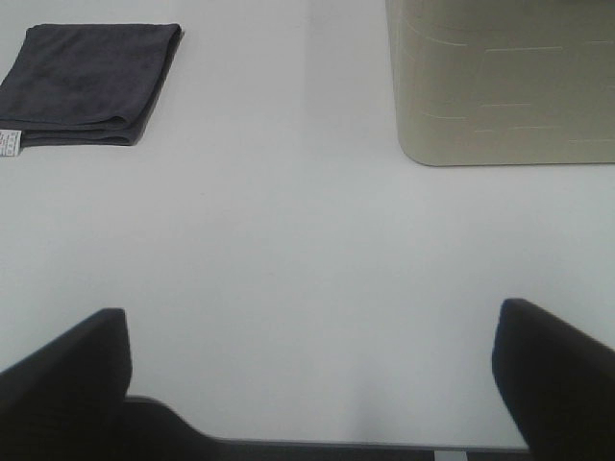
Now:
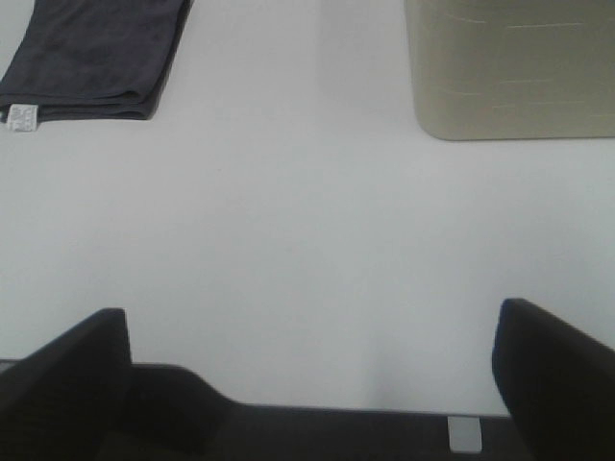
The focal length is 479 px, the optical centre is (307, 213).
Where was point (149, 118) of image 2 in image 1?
[134, 144]
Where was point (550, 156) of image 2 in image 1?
[534, 182]
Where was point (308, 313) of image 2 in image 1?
[290, 340]
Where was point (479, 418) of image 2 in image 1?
[466, 451]
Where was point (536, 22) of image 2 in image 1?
[514, 46]
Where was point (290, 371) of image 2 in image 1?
[270, 401]
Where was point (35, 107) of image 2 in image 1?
[18, 132]
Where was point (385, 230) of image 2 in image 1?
[370, 254]
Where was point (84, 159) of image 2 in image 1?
[65, 184]
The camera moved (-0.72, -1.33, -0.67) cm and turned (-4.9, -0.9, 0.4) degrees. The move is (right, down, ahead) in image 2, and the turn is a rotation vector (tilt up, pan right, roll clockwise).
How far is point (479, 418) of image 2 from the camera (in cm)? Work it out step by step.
In image 1: (466, 451)
Lens distortion: small
Without the rotation = (466, 451) rotated by (4.9, 0.9, -0.4) degrees = (470, 402)
Disparity in y = 402 - 418 = -16 px
Pixels from centre = 402 - 213 = 189 px
Depth = (focal length * move down - pixels from centre * move ahead) / disparity = (479 * (-1.33) - 189 * (-0.67)) / (-16) = (-637.07 - (-126.63)) / (-16) = -510.44 / (-16) = 31.9 cm
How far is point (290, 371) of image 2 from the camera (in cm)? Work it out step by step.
In image 1: (270, 401)
Lens distortion: small
Without the rotation = (270, 401) rotated by (4.9, 0.9, -0.4) degrees = (280, 355)
Disparity in y = 355 - 371 = -16 px
Pixels from centre = 355 - 213 = 142 px
Depth = (focal length * move down - pixels from centre * move ahead) / disparity = (479 * (-1.33) - 142 * (-0.67)) / (-16) = (-637.07 - (-95.14)) / (-16) = -541.93 / (-16) = 33.9 cm
